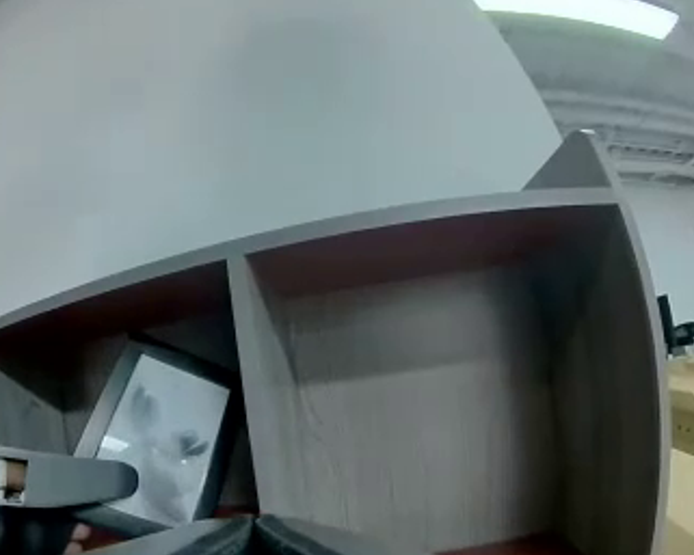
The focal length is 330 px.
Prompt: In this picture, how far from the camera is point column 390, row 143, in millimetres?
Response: around 370 millimetres

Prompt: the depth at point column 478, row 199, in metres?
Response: around 0.203 metres

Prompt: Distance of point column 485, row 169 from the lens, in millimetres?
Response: around 361 millimetres

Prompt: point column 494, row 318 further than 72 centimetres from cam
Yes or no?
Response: no

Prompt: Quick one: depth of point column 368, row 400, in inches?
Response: around 11.4 inches

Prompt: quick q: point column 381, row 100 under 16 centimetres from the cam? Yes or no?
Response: no

